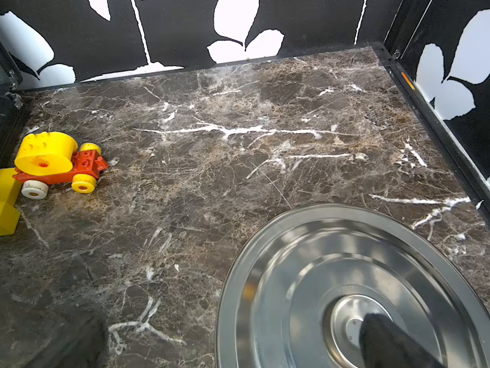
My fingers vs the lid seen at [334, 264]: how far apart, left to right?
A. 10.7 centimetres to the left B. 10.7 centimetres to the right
B.
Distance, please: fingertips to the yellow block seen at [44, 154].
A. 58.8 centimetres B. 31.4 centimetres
B.
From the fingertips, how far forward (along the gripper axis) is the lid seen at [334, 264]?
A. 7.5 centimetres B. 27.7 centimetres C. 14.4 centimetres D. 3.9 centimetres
C.
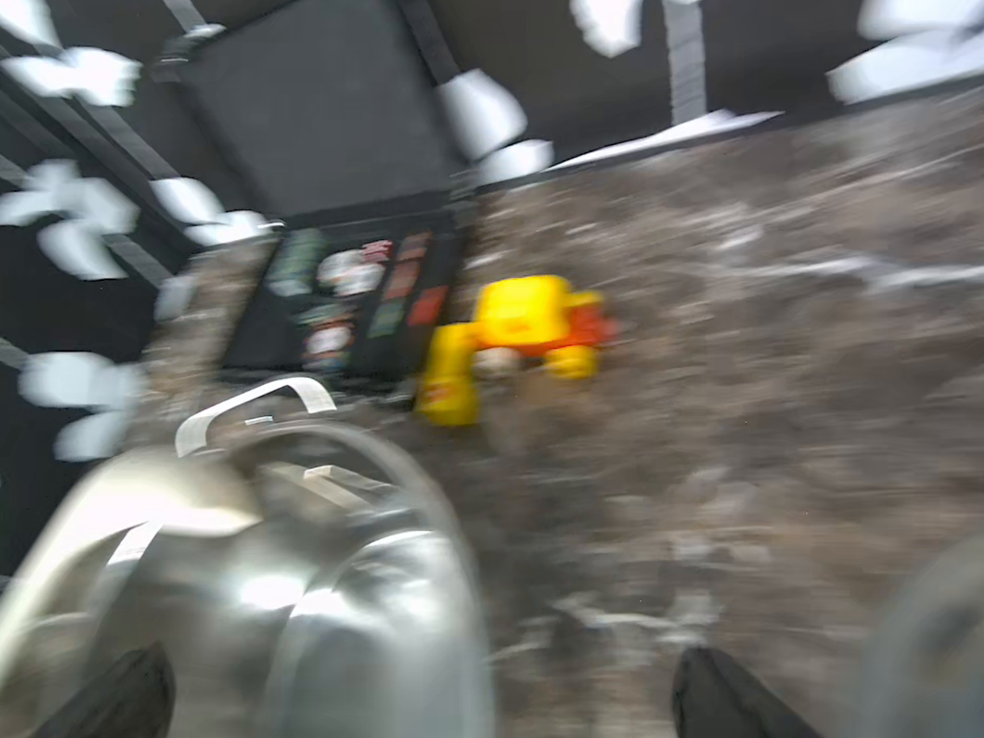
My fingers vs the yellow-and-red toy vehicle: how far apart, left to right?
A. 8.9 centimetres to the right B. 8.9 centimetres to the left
A.
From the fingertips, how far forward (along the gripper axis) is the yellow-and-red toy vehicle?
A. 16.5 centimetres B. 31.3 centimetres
B.
